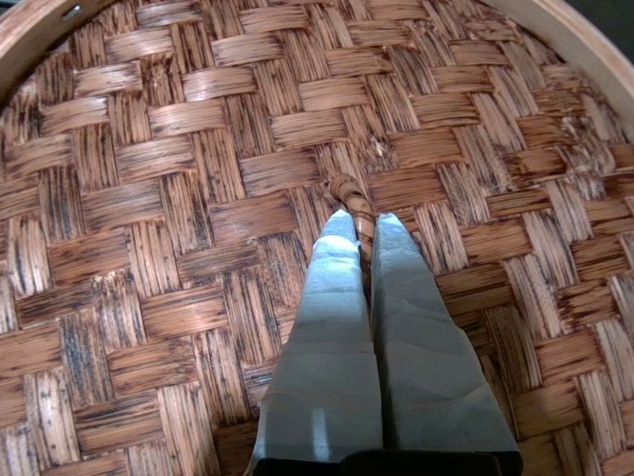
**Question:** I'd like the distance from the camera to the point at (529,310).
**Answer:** Roughly 150 millimeters from the viewpoint.

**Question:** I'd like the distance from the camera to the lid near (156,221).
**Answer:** Roughly 145 millimeters from the viewpoint.

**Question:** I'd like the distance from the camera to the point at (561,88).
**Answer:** Roughly 174 millimeters from the viewpoint.

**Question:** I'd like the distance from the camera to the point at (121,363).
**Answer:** Roughly 134 millimeters from the viewpoint.

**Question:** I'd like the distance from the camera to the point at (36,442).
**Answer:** Roughly 130 millimeters from the viewpoint.

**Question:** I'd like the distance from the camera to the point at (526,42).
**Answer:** Roughly 179 millimeters from the viewpoint.

